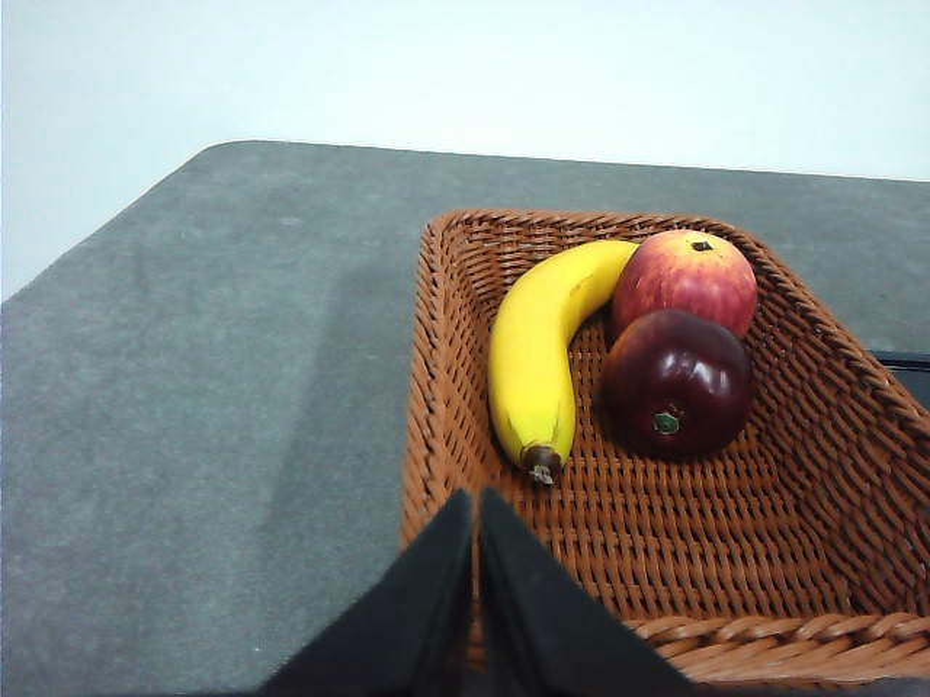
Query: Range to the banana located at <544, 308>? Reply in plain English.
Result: From the viewpoint of this photo, the banana located at <544, 308> is 31.9 centimetres away.
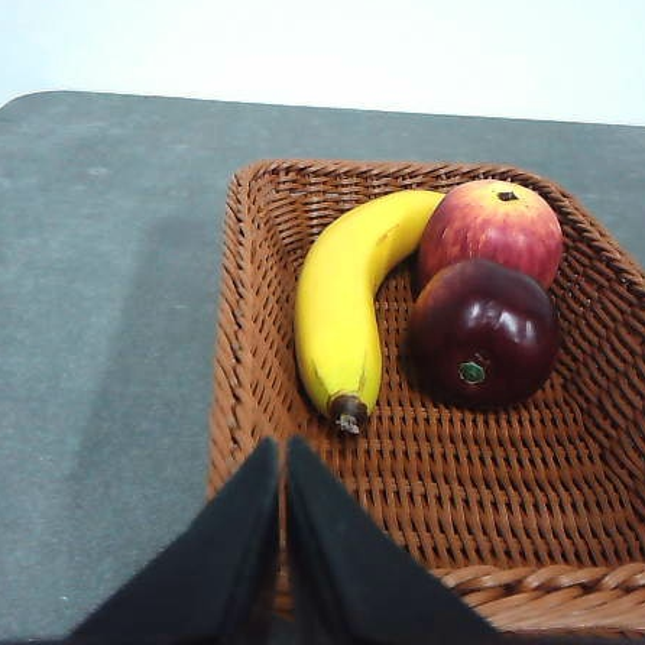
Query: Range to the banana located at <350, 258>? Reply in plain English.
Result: From the viewpoint of this photo, the banana located at <350, 258> is 31.9 centimetres away.
